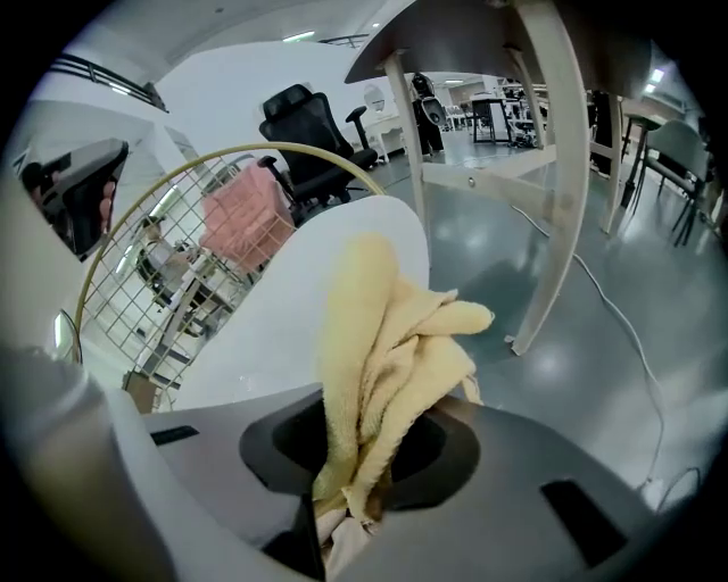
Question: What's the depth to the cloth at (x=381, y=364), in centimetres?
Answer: 7.7 cm

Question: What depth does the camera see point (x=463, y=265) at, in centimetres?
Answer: 69.5 cm

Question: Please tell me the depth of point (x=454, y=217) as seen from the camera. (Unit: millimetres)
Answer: 955 mm

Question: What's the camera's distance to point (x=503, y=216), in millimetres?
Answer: 800 mm

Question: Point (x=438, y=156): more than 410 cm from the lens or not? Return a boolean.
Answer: False

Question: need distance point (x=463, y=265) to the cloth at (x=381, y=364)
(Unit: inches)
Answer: 30.2 in

